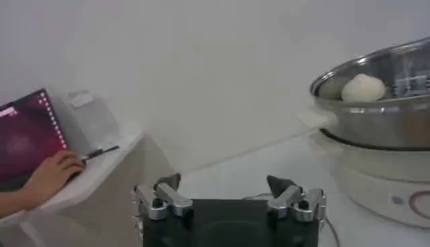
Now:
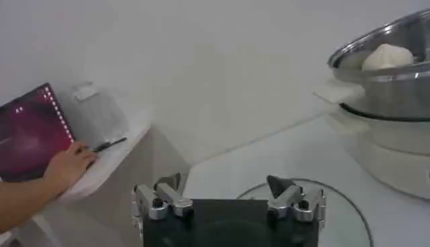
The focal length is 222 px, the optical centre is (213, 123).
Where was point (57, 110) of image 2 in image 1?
[51, 115]
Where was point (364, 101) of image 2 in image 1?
[339, 128]
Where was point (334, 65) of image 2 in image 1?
[315, 92]
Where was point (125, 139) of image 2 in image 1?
[118, 147]
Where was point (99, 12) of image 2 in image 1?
[99, 24]
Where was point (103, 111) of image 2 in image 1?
[97, 118]
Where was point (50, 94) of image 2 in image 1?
[45, 100]
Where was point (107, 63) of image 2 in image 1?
[103, 73]
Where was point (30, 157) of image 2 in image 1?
[20, 161]
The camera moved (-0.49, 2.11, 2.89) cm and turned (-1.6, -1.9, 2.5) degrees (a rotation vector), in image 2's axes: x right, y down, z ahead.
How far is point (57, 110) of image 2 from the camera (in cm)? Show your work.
Match in image 1: (51, 115)
Lens distortion: small
Corrected for the turn = (51, 115) rotated by (1.6, 1.9, -2.5) degrees = (62, 116)
Parallax in y = 116 − 110 = 6 px, too small to triangulate
Depth by eye ≈ 71.5 cm
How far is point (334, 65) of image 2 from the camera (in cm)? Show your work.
Match in image 1: (315, 92)
Lens distortion: small
Corrected for the turn = (315, 92) rotated by (1.6, 1.9, -2.5) degrees = (323, 80)
Parallax in y = 80 − 65 = 15 px
Pixels from centre = 80 − 123 = -43 px
Depth = (focal length × move down − pixels from centre × move ahead) ÷ parallax = (222 × 2.11 − (-43) × 2.89) ÷ 15 = (468.42 − (-124.27)) ÷ 15 = 592.69 ÷ 15 = 39.5 cm
